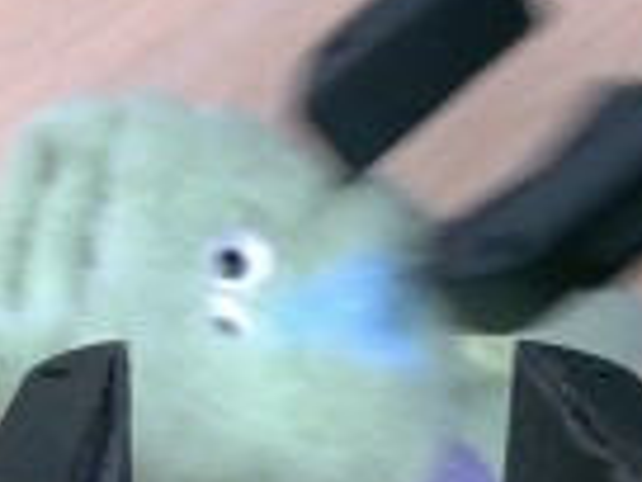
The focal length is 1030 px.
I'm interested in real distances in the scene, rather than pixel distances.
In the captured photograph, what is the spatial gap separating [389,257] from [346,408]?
0.083 ft

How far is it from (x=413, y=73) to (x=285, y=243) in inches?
1.24

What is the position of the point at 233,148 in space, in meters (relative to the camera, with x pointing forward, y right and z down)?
(0.166, -0.014, -0.014)

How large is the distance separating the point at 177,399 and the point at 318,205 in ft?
0.139

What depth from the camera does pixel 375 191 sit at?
0.547 ft

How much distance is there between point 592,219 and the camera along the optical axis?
0.130m

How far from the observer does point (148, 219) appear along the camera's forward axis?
0.501 feet

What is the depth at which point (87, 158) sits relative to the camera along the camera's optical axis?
15.8cm

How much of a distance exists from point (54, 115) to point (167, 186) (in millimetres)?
23

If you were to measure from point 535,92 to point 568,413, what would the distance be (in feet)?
0.657

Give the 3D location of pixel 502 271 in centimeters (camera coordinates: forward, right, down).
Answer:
(13.0, 2.2, 0.4)

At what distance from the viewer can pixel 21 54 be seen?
0.239 meters

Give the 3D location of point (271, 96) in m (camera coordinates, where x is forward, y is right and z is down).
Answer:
(0.252, -0.013, -0.034)

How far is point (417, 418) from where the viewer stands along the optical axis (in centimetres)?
14.2

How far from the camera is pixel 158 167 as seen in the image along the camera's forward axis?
0.157 metres

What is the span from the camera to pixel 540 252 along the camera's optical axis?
12.9 centimetres

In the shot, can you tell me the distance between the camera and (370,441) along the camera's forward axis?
13.9 cm
